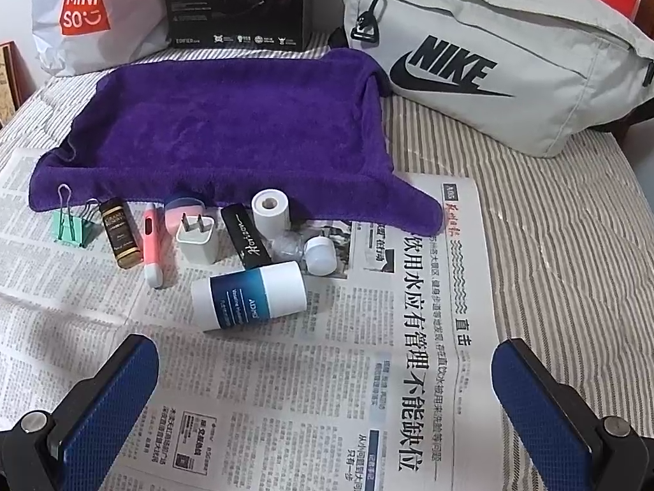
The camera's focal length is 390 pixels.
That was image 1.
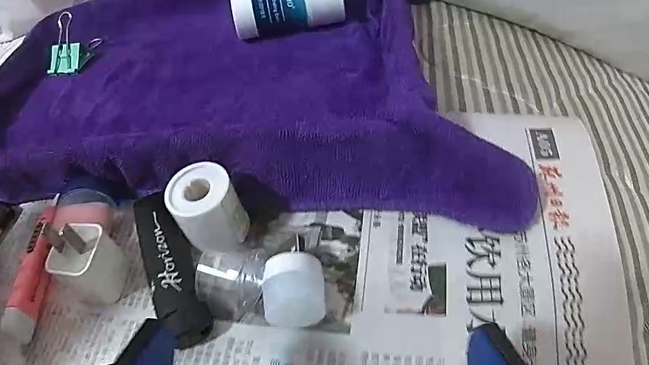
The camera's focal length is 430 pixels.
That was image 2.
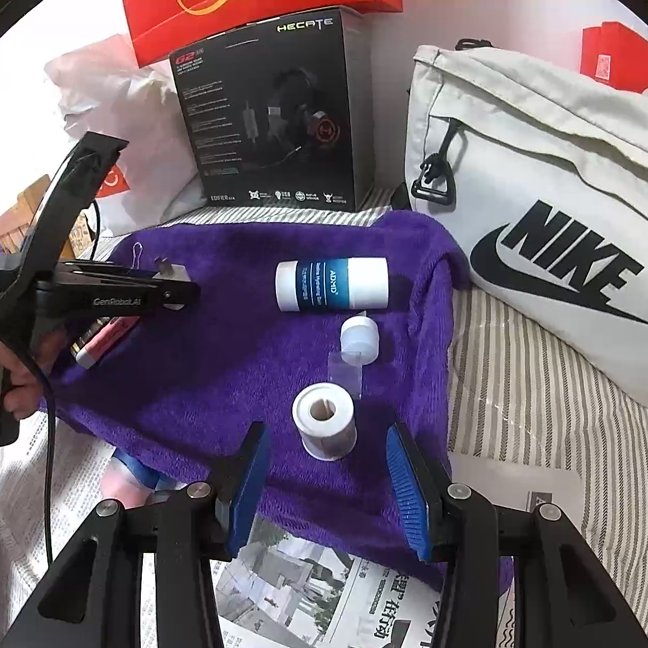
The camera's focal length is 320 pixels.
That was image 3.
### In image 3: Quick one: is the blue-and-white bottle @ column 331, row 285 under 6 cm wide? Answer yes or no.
Yes

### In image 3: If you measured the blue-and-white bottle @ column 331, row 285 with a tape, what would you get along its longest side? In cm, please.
Looks like 8 cm.

